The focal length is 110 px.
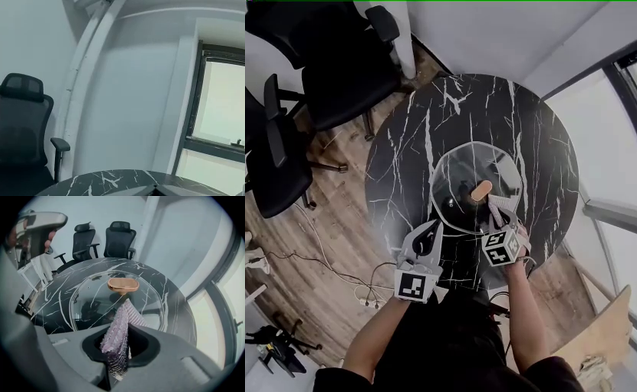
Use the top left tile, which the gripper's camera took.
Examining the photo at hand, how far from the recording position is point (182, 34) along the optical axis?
2.340 feet

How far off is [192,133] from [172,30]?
813mm

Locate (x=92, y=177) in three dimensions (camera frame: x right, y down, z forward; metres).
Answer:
(-0.141, 0.315, 0.410)

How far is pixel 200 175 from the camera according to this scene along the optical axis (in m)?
0.626

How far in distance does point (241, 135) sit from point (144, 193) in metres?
1.022

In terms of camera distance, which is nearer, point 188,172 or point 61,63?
point 188,172

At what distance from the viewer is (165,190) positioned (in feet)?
0.233

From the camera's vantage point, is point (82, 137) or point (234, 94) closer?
point (234, 94)

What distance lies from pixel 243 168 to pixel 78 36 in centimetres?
198.8

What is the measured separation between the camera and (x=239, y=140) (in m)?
0.540

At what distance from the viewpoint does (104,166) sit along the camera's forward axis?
795 mm

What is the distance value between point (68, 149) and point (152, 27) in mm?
1062

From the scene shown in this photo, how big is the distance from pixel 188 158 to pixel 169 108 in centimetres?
50.7

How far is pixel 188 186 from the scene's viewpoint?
1.205 ft

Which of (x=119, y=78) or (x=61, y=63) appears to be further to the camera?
(x=61, y=63)

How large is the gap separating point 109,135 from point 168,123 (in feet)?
1.488

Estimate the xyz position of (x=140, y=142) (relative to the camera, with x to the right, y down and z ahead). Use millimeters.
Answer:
(103, 280, 677)

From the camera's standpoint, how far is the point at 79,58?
921mm

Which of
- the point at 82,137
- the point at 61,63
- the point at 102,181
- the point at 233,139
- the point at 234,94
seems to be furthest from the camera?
the point at 61,63

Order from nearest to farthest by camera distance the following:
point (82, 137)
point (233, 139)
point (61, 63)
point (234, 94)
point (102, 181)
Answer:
point (102, 181)
point (233, 139)
point (234, 94)
point (82, 137)
point (61, 63)

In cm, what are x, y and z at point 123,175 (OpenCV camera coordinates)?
(-1.3, 35.4, 46.4)

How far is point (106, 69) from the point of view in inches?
41.48

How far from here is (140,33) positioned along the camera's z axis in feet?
3.160
